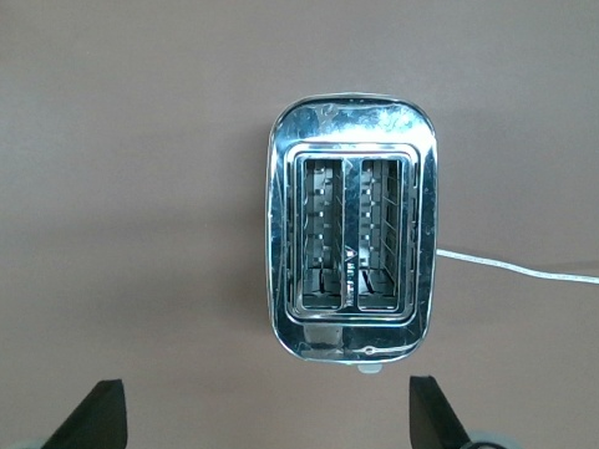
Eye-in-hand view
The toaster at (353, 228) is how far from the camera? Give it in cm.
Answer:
That's 43.9 cm.
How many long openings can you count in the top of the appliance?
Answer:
There are two long openings in the top.
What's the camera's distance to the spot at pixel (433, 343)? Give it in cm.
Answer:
About 63.9 cm from the camera.
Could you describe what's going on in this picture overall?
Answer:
A shiny chrome toaster is seen from above on a plain greyish-brown surface, with a pale cord running off to the right. Two dark gripper fingers poke into view along the bottom edge.
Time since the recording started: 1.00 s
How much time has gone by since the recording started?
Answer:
1.00 s has gone by since the recording started.
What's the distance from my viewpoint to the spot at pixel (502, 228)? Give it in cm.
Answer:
Around 61.1 cm.
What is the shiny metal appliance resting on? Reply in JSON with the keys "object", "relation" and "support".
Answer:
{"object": "toaster", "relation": "on", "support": "plain greyish-brown surface"}
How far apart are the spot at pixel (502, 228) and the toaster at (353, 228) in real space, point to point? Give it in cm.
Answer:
They're about 27.1 cm apart.
